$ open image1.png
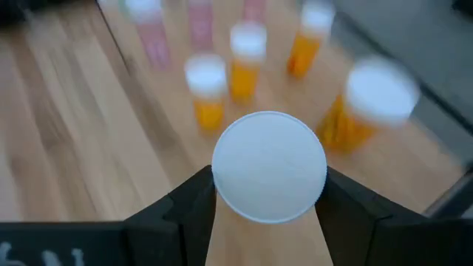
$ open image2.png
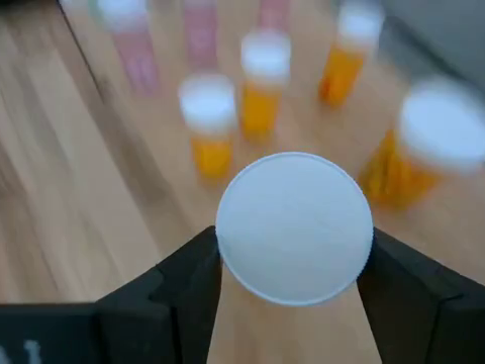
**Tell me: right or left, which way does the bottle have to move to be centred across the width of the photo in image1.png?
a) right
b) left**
b) left

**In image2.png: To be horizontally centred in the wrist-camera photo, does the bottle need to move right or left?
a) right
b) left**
b) left

